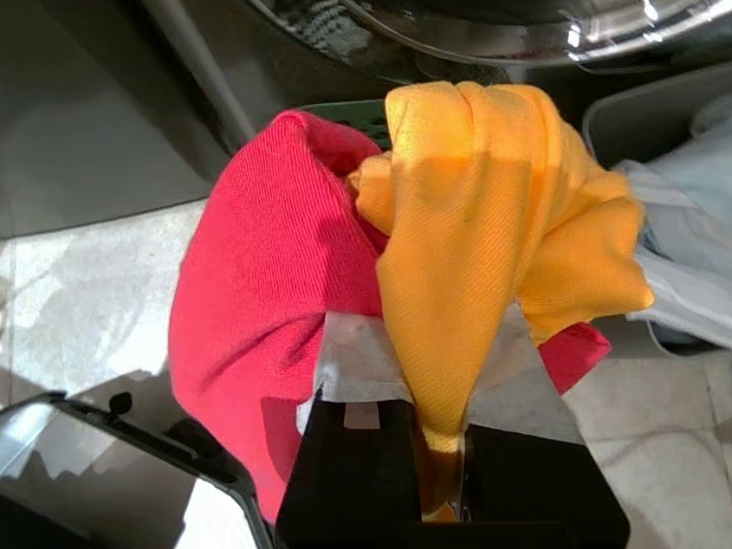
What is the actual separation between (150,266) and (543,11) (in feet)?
2.135

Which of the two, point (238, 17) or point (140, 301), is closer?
point (238, 17)

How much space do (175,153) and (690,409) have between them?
76.1 centimetres

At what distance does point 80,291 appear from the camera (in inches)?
33.72

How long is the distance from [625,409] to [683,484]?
4.68 inches

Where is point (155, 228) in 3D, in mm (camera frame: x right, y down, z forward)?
(-323, -71, 869)

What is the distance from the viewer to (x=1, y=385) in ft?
2.751

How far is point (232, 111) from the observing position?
22.03 inches

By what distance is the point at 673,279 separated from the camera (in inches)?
19.21

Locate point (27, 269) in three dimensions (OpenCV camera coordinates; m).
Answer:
(-0.522, -0.007, 0.869)

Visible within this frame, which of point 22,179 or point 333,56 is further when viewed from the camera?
point 22,179

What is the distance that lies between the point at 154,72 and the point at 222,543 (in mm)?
467

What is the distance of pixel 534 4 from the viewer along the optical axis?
45.3 centimetres

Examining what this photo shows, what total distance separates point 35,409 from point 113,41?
38.3 centimetres

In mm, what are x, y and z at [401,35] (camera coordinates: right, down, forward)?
(28, -188, 441)

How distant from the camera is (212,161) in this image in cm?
74.6

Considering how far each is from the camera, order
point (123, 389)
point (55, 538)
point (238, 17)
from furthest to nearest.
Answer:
1. point (123, 389)
2. point (55, 538)
3. point (238, 17)

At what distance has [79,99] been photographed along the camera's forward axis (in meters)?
0.538

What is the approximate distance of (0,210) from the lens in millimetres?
740

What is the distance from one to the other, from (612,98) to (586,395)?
438 millimetres

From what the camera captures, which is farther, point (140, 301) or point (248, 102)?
point (140, 301)

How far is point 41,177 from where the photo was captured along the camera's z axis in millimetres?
667

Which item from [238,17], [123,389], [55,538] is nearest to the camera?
[238,17]
